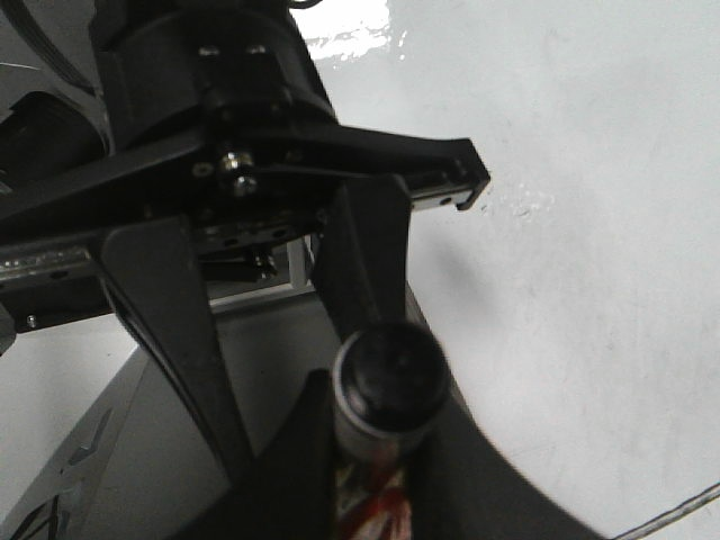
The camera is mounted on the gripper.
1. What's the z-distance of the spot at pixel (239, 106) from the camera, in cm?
13.4
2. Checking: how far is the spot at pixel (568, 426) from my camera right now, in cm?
25.0
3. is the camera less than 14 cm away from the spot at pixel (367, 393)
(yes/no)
Yes
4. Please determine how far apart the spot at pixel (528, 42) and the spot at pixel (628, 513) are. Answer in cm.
26.0
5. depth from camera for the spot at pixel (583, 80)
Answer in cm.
30.0
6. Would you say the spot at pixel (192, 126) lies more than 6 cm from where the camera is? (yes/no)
Yes
